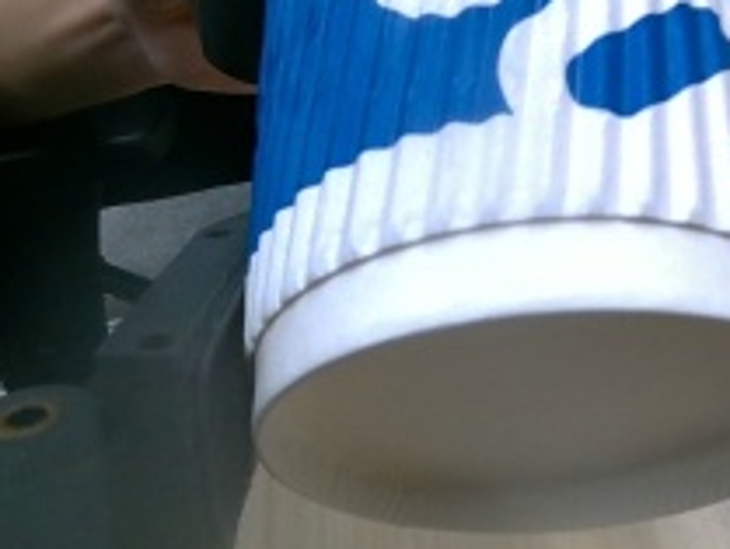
the spot at pixel (319, 110) z-depth = 71 millimeters.
camera-to-spot at pixel (43, 305) distance = 456 millimeters.
camera-to-ribbed wall at (529, 113) distance = 62 millimeters.
the spot at pixel (354, 236) depth from viewpoint = 64 millimeters.
sensor-to-spot at pixel (22, 5) distance = 358 millimeters.
the spot at pixel (609, 271) depth = 58 millimeters.
the spot at pixel (120, 89) depth (from camera) = 381 millimeters.
